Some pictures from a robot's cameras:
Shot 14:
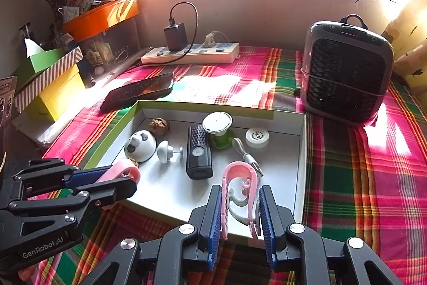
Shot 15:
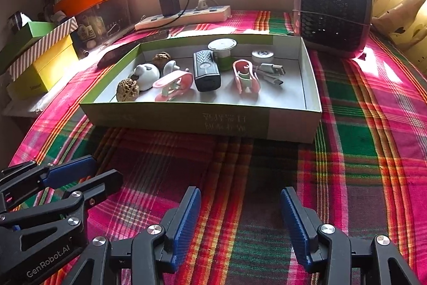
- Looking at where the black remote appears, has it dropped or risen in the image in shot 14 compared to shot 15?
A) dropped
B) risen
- A) dropped
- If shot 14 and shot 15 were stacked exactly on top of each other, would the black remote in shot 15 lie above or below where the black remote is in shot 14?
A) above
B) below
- A) above
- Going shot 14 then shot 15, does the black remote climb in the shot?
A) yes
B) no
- A) yes
